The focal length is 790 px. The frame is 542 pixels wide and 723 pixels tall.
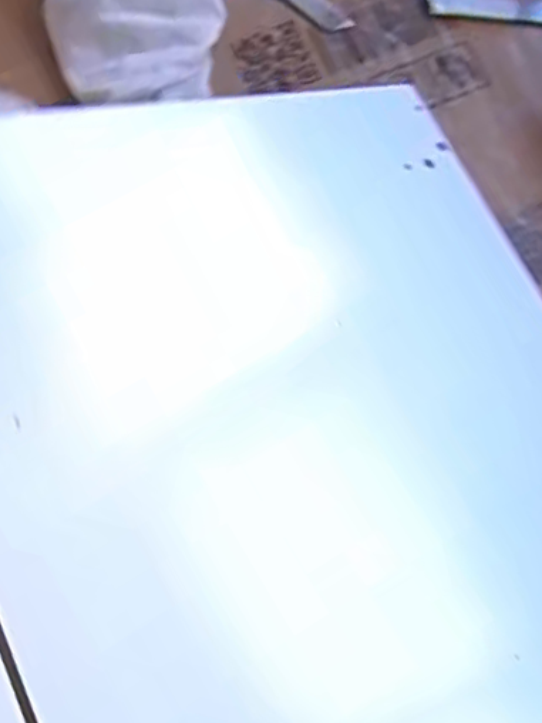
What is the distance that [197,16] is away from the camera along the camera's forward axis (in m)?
0.54

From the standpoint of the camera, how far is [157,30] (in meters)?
0.53

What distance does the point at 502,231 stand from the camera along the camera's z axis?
1.708 feet

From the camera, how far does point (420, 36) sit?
55.3cm

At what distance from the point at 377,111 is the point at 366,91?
0.057ft

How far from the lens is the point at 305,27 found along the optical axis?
1.813 ft

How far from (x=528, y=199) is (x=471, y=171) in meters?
0.04

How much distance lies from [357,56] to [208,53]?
4.09 inches

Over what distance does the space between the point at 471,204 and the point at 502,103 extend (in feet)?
0.28

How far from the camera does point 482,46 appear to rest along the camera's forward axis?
1.803ft

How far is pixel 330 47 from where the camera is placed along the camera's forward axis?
1.811 feet

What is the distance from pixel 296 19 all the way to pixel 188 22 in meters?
0.08

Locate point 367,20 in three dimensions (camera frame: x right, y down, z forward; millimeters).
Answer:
(68, -239, 554)

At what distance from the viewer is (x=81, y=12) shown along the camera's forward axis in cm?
52.4

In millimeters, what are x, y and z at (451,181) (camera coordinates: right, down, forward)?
(116, -116, 511)

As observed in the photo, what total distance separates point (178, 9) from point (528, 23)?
0.24 meters

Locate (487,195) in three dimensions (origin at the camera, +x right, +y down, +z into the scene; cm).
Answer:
(14.3, -11.0, 52.8)

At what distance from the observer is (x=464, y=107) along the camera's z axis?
0.54m
